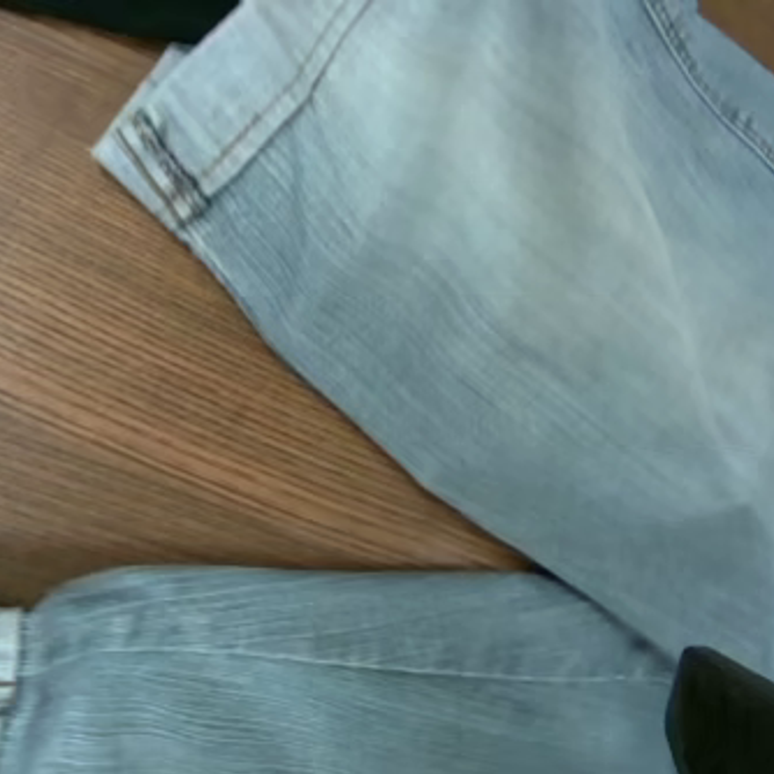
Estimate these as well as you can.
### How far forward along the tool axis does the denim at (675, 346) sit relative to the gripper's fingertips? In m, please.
around 0.204 m

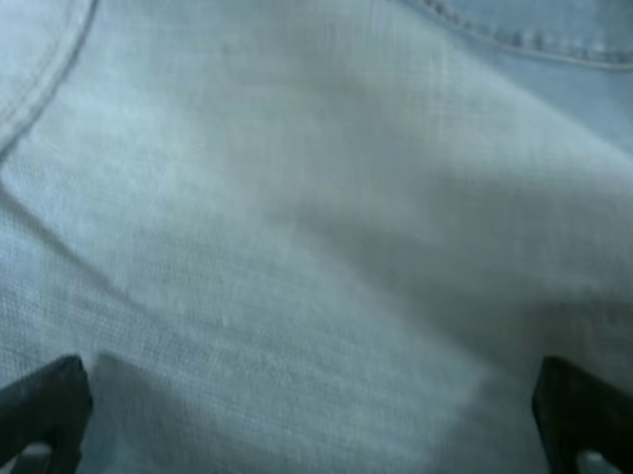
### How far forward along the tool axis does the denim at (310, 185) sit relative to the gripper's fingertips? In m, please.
around 0.046 m

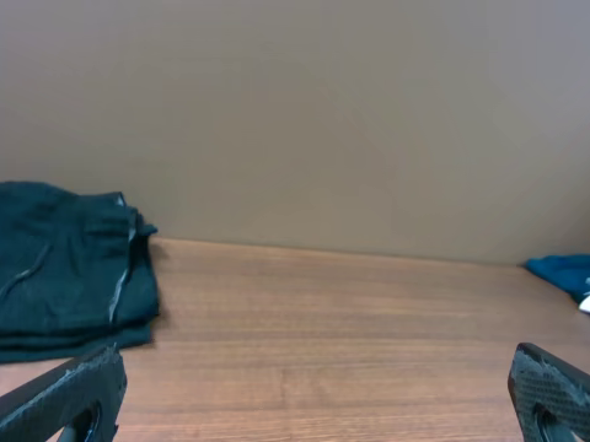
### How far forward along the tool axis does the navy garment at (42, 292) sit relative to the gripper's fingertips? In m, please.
around 0.250 m

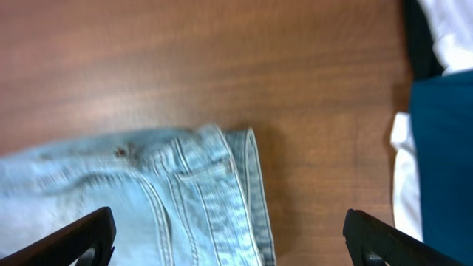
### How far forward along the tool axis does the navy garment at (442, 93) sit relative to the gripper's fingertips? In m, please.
around 0.126 m

